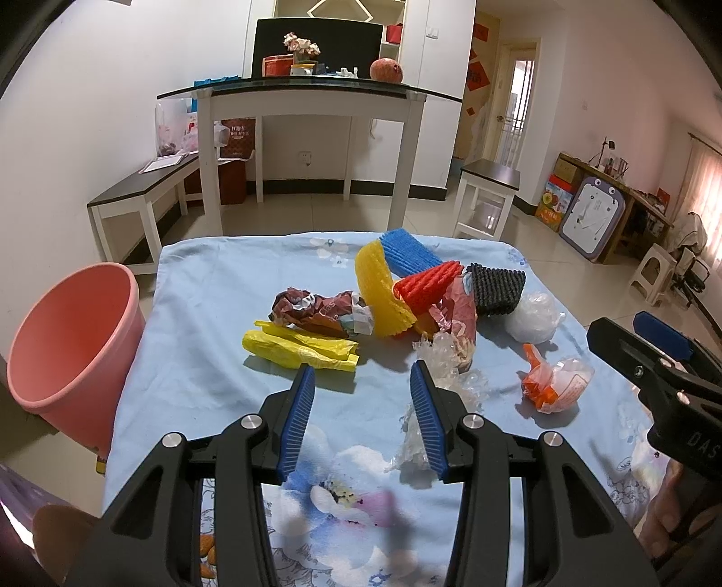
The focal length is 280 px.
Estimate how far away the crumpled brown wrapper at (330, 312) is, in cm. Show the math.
Physical size ≈ 8.2 cm
Opposite edges: (271, 310), (371, 315)
Size in pixels = √((371 - 271)² + (315 - 310)²) = 100 px
Depth = focal length · physical size / size in pixels = 280 · 8.2 / 100 = 23.0 cm
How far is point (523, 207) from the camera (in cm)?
240.1
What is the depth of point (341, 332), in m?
0.226
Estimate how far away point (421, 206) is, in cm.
197.5
